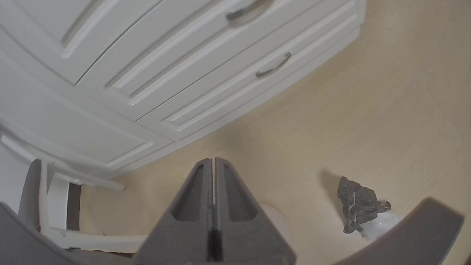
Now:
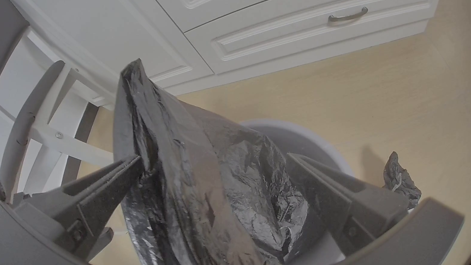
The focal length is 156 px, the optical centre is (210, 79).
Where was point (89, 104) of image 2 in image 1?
[71, 184]
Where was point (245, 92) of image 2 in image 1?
[207, 149]
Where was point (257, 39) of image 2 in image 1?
[199, 109]
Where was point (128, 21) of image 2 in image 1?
[84, 121]
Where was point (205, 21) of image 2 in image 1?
[149, 110]
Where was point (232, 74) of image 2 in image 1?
[191, 136]
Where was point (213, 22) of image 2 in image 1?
[156, 108]
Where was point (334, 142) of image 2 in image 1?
[293, 175]
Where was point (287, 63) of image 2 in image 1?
[235, 114]
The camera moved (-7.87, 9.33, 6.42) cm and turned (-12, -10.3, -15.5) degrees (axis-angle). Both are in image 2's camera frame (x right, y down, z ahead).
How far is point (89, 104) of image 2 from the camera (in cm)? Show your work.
Same point in image 1: (71, 184)
Lens distortion: too large to triangulate
Depth: about 92.3 cm
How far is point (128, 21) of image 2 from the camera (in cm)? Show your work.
Same point in image 1: (84, 121)
Lens distortion: too large to triangulate
Depth: about 34.7 cm
